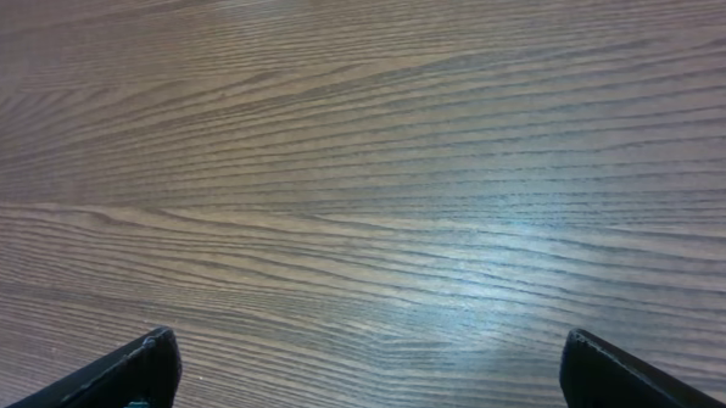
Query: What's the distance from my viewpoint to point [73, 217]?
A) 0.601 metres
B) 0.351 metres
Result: B
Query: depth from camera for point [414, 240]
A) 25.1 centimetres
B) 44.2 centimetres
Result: A
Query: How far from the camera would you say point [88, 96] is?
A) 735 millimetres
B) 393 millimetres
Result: B
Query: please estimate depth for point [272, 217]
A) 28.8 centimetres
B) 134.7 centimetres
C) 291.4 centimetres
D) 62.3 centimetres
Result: A
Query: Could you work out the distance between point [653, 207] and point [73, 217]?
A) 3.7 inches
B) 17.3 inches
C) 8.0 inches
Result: B
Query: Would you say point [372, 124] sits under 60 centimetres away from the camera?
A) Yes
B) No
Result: A
